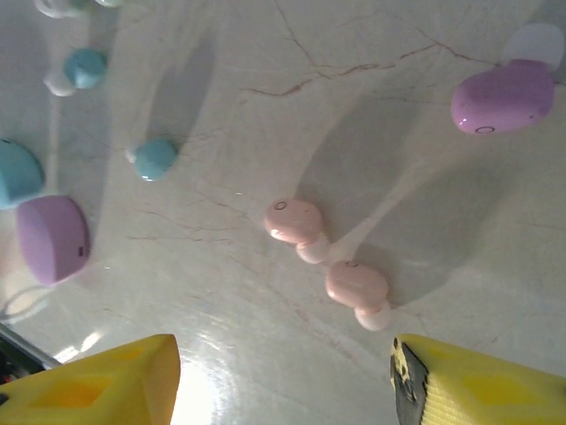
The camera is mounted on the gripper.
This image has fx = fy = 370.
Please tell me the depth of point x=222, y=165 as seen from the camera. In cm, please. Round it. 15 cm, roughly.
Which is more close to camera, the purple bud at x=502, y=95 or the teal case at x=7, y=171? Going with the purple bud.
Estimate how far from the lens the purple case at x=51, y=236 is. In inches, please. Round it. Roughly 8 in.
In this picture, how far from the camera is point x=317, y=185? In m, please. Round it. 0.13 m, roughly.
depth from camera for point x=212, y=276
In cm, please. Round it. I'd estimate 18 cm.
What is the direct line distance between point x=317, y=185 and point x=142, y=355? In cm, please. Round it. Straight line: 8 cm.
